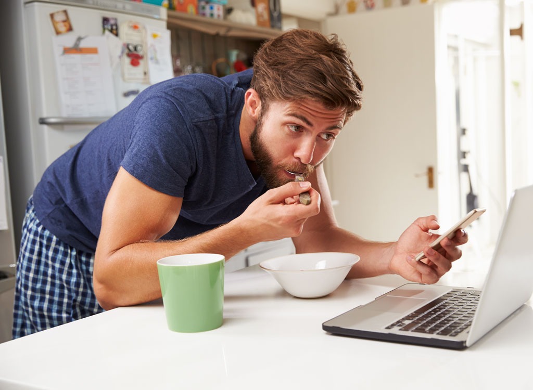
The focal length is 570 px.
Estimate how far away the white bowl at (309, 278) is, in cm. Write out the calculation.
Edges: (259, 264), (355, 264)
Actual span ~ 16.9 cm
Apparent span = 355 - 259 = 96 px
Depth = focal length * actual span / apparent span = 570 * 16.9 / 96 = 100.3 cm
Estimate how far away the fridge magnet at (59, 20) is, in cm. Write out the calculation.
Edges: (57, 10), (65, 34)
Actual span ~ 9.2 cm
Apparent span = sqrt((65 - 57)**2 + (34 - 10)**2) = 25 px
Depth = focal length * actual span / apparent span = 570 * 9.2 / 25 = 209.8 cm
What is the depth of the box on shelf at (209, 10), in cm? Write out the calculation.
Edges: (198, 9), (224, 9)
Actual span ~ 14.7 cm
Apparent span = 224 - 198 = 26 px
Depth = focal length * actual span / apparent span = 570 * 14.7 / 26 = 322.3 cm
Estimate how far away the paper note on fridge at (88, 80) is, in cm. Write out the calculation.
Edges: (73, 33), (83, 117)
Actual span ~ 32.7 cm
Apparent span = sqrt((83 - 73)**2 + (117 - 33)**2) = 85 px
Depth = focal length * actual span / apparent span = 570 * 32.7 / 85 = 219.3 cm
